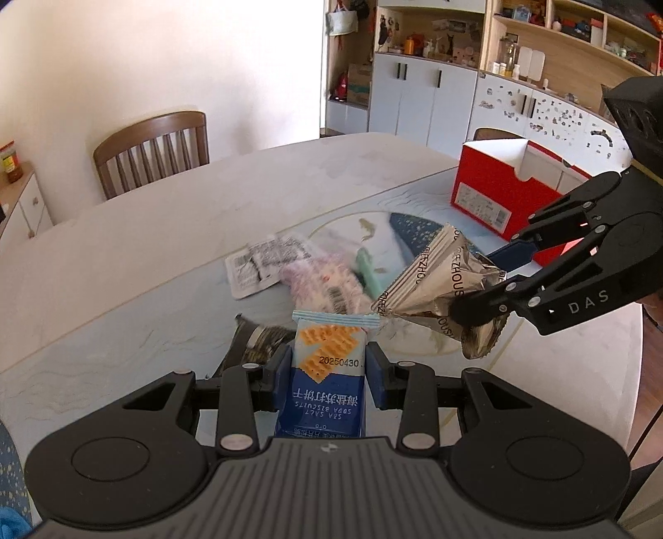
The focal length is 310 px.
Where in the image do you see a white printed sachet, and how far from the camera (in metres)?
(260, 265), 0.315 metres

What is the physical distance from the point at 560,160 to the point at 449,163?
10.16 inches

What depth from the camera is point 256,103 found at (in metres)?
1.141

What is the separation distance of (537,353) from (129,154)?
3.906 ft

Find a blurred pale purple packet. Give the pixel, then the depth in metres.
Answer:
(323, 278), 0.266 metres

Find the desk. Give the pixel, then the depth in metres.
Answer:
(144, 248), 0.354 metres

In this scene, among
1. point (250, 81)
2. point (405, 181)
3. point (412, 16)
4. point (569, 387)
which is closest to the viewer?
point (569, 387)

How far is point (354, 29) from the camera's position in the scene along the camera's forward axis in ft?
7.632

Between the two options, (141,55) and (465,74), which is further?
(465,74)

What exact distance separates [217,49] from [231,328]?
114.2 cm

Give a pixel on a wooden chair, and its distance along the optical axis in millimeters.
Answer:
[153, 149], 935 millimeters

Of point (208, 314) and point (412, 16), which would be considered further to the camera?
point (412, 16)

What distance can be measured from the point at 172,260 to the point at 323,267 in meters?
0.194

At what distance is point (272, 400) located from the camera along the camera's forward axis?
0.319 feet

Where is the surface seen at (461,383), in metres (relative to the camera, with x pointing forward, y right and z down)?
(0.088, 0.043, 0.034)

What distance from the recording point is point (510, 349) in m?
0.259

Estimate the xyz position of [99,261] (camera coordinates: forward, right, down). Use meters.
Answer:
(0.332, -0.305, -0.020)

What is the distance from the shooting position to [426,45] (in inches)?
78.76

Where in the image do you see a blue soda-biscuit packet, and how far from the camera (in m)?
[325, 372], 0.139 m

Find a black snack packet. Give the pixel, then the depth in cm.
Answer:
(255, 345), 21.8 cm

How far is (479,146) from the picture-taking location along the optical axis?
42.8 cm

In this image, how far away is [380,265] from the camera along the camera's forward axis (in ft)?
1.129

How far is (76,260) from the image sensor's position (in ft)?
1.089
